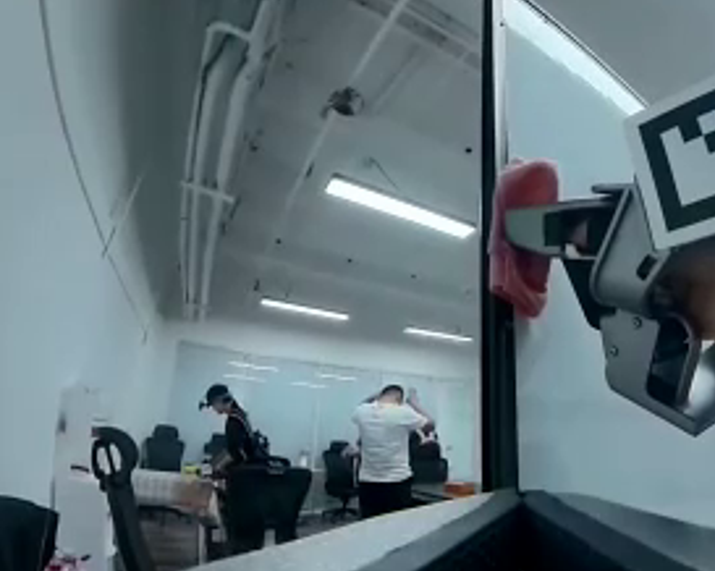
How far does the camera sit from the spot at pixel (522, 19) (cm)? roughly 40.2 cm
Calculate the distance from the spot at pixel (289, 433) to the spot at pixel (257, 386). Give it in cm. roughly 69.9 cm
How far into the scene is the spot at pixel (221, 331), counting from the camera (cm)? roughly 541.3 cm
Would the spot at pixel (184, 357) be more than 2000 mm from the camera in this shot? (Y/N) Y
